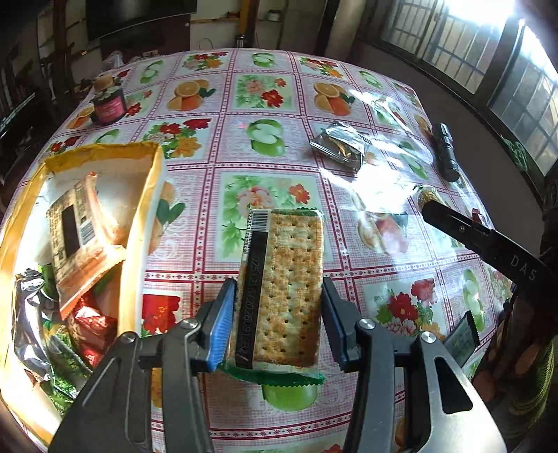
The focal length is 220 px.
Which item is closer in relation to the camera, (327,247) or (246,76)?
(327,247)

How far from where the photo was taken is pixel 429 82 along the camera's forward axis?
828 mm

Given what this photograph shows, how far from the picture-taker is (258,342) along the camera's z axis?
9.2 cm

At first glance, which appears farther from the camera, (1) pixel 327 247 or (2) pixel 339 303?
(1) pixel 327 247

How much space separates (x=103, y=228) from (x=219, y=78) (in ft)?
1.07

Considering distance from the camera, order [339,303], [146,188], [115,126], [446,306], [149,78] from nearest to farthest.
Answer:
[339,303], [146,188], [446,306], [115,126], [149,78]

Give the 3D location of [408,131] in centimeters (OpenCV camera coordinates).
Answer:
(25.0, -18.6, 32.0)

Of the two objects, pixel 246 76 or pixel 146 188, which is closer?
pixel 146 188

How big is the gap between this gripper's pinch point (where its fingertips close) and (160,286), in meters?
0.09

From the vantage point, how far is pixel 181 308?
0.451 feet

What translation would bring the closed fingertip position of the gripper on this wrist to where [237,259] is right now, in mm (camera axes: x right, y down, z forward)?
(-30, -12, 34)

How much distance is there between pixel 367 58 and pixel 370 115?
1739 millimetres

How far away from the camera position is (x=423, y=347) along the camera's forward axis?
57mm

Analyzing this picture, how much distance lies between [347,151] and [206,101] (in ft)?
0.76

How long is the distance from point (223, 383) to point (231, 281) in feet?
0.25

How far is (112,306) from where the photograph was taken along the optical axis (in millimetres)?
120

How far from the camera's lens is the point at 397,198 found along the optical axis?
236 mm

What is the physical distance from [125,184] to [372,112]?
0.39 meters

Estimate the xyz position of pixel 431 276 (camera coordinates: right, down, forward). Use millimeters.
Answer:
(167, 50, 185)

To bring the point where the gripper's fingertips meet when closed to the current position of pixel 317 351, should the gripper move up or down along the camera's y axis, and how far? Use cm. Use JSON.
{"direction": "down", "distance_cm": 2.3}

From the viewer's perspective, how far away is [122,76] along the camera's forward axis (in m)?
0.30

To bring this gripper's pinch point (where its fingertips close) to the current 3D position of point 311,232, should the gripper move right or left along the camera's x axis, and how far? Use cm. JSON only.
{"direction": "right", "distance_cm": 2.0}

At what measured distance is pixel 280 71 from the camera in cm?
31.8

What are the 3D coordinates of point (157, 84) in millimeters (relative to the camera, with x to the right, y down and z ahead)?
(-227, -277, 291)

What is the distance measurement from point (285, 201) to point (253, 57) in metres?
0.35

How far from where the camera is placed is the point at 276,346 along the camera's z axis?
9.1 centimetres

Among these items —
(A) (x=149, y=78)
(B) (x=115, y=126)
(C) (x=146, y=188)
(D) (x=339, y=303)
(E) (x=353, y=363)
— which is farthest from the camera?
(A) (x=149, y=78)
